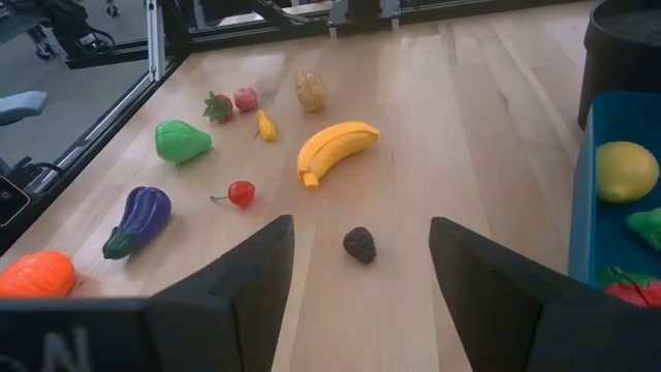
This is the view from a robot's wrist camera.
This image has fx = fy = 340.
Give me the depth of the point at (232, 202). Roughly is fine. Tell me briefly.
Around 32 centimetres.
Relative to the camera, is the point at (253, 114) farther off than the point at (527, 238)?
Yes
Camera distance of the point at (343, 243)? Roughly is fine. Answer in a sentence.
It's roughly 26 centimetres from the lens.
How much distance separates the camera from the point at (283, 290)? Roughly is fine. Tell me briefly.
9 centimetres, roughly.
